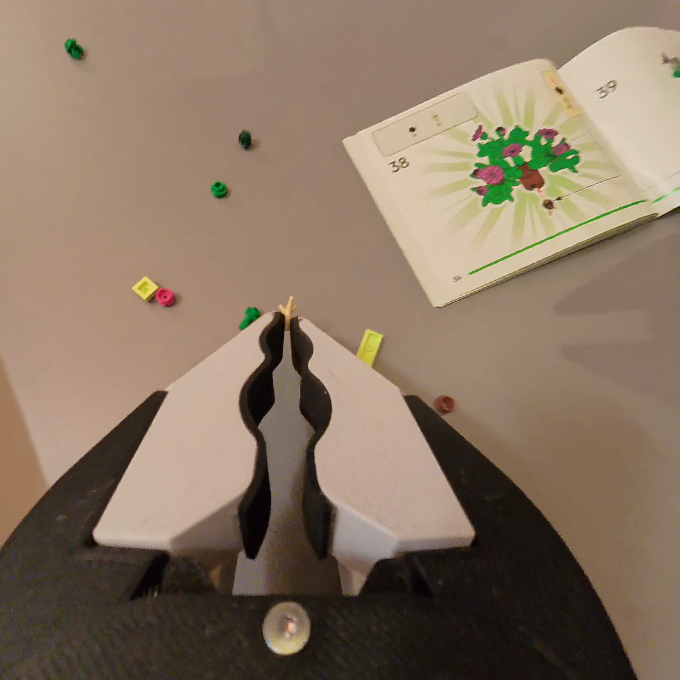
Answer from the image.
<question>Between the instruction booklet @ (538, 185) and the point at (435, 134), how far is it, in centimetres?</question>
<answer>5.7 centimeters</answer>
<question>is the point at (642, 529) closer than 30 centimeters to the camera</question>
<answer>yep</answer>
<question>Relative to the lime plate @ (370, 345), how far back does the instruction booklet @ (538, 185) sit, in centimetres?</question>
<answer>3.4 centimeters</answer>
<question>How far into the scene is the grey tabletop @ (333, 11), counting from the camera, in centimetres?</question>
<answer>24.9 centimeters</answer>
<question>the depth at the point at (676, 400), in centimetres?</question>
<answer>20.4 centimeters</answer>
<question>Range to the point at (161, 162), in centimetres?</question>
<answer>19.2 centimeters</answer>
